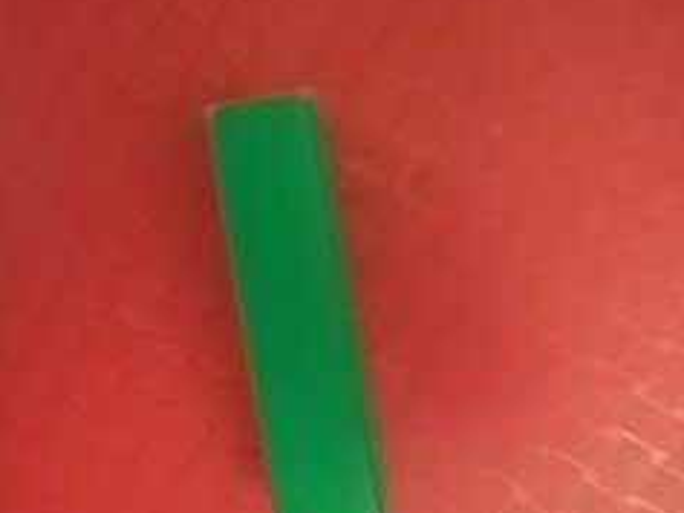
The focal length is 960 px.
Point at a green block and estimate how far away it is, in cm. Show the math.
Position in the image: (272, 174)
Endpoints: (245, 329), (353, 311)
Apparent size = √((353 − 245)² + (329 − 311)²) = 109 px
Actual size ≈ 1.5 cm
Depth = focal length × actual size ÷ apparent size = 960 × 1.5 ÷ 109 = 13.2 cm
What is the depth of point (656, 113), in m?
0.15
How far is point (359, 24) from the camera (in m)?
0.15
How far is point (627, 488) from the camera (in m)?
0.16
